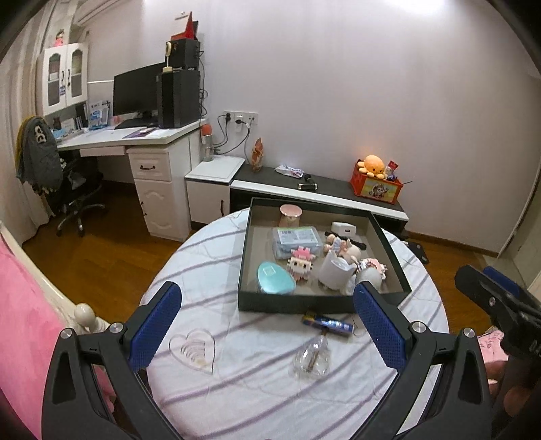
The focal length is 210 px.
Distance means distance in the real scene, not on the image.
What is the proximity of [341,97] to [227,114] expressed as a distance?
2.571 ft

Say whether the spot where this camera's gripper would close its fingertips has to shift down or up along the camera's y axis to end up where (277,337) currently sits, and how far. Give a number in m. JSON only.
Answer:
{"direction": "down", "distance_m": 0.125}

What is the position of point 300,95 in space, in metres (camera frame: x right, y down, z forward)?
(0.226, -0.827, 1.165)

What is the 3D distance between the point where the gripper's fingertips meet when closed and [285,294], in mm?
144

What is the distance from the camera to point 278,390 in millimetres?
196

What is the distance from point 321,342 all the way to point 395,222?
121.7 centimetres

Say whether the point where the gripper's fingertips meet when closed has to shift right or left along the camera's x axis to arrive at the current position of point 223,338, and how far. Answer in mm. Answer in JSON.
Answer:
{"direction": "left", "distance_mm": 57}

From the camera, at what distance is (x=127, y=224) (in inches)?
55.77

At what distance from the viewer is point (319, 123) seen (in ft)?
4.121

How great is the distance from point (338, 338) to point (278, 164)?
135.4 centimetres

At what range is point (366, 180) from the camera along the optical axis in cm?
121.2

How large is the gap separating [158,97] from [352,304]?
1341 mm

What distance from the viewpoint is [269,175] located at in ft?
4.497

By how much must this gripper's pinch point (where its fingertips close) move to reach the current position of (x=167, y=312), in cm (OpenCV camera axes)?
(-4.9, 1.0, -4.2)

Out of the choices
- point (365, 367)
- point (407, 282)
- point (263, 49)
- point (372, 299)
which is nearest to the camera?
point (372, 299)

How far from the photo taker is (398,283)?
30.6 cm

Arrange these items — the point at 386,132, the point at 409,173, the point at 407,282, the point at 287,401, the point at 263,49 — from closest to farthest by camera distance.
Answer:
the point at 287,401 < the point at 407,282 < the point at 263,49 < the point at 386,132 < the point at 409,173

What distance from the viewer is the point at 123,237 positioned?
1.307 m

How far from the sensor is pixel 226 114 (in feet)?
4.265

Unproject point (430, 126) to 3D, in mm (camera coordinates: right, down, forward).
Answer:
(1233, -717, 1061)

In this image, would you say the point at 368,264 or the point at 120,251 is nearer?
the point at 368,264

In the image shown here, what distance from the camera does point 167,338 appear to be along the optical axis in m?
0.233

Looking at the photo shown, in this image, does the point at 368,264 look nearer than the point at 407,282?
No

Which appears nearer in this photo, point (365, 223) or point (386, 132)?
point (365, 223)

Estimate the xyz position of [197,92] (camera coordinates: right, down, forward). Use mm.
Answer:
(-450, -862, 1136)

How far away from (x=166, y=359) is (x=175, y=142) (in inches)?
43.11

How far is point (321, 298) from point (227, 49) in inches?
58.90
